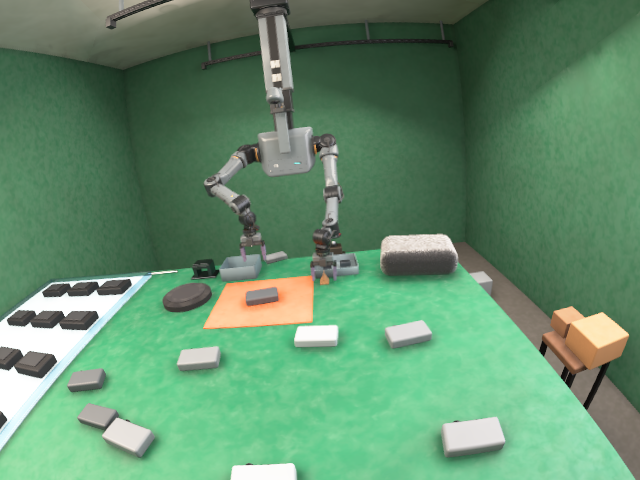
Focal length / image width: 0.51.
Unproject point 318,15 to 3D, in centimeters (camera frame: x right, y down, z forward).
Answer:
(-1.5, -222.9, 269.1)

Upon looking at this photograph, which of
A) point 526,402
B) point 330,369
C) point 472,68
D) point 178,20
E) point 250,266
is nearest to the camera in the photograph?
point 526,402

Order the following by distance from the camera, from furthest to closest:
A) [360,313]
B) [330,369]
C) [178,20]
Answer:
[178,20], [360,313], [330,369]

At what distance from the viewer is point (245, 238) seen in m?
1.55

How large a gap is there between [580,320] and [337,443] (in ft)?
4.14

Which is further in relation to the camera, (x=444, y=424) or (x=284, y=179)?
(x=284, y=179)

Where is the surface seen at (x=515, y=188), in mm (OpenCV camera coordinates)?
(1756, -463, 2528)

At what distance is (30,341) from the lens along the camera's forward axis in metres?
1.13

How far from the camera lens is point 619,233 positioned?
4.382ft

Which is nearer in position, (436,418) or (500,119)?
(436,418)

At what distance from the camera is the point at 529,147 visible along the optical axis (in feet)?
7.22

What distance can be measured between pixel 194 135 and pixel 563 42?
3.65 metres

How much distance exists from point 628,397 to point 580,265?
3.185 feet

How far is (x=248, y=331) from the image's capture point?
48.26 inches

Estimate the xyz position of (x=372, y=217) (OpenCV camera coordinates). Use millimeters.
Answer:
(614, -263, 3757)

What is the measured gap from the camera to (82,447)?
0.64 meters

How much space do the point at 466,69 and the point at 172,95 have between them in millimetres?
3350

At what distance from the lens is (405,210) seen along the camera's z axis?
373.0cm

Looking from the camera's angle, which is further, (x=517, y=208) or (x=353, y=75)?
(x=353, y=75)

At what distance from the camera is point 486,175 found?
10.037 feet

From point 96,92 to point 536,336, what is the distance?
15.240 feet

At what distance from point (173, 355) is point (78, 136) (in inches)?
103.68

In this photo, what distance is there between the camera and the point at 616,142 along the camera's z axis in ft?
4.11
